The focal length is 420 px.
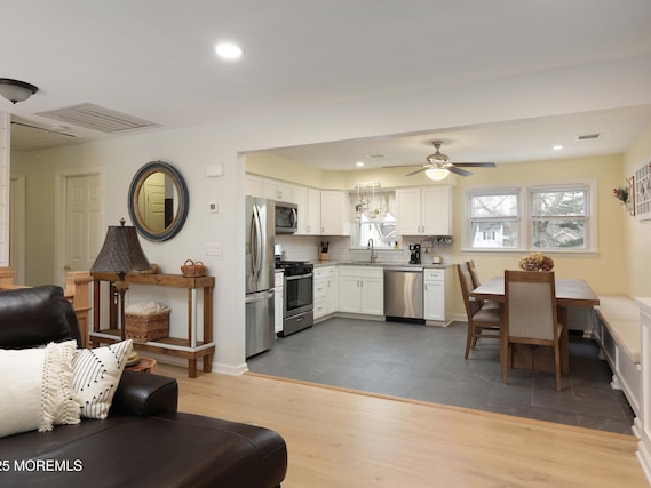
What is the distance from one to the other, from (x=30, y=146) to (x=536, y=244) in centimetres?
674

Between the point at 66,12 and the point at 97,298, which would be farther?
the point at 97,298

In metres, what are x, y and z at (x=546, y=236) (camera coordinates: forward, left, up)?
(5.98, -3.18, 0.11)

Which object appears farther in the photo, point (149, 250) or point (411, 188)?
point (411, 188)

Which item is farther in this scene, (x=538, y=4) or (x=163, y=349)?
(x=163, y=349)

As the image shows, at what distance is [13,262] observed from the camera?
17.3 feet

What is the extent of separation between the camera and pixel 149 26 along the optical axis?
2.24 m

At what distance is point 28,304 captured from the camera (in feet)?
6.91

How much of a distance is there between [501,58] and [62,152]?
488cm

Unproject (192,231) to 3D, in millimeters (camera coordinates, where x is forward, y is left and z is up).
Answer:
(4200, 1316, 124)

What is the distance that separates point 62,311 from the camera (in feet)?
7.25

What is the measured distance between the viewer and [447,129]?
3.11 metres

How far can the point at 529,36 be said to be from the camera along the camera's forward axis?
2.32 metres

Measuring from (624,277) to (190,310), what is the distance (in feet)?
17.8

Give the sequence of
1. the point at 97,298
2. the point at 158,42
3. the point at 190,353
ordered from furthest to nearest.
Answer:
the point at 97,298 > the point at 190,353 > the point at 158,42

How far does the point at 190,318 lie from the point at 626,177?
5418 mm

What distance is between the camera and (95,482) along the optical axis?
51.3 inches

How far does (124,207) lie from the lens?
4.56m

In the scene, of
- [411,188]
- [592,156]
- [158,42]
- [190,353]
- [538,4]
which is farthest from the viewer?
[411,188]

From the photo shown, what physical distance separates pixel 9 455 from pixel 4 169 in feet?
10.5

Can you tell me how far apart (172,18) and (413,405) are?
9.63ft

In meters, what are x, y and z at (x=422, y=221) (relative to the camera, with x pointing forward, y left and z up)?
(6.47, -1.51, 0.35)

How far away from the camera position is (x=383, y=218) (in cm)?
707
